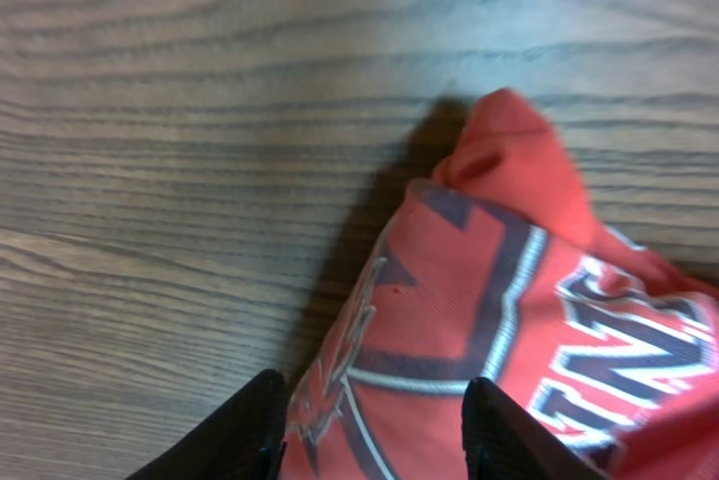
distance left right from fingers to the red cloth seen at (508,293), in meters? 0.038 m right
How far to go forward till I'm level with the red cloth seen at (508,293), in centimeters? 3.3 cm
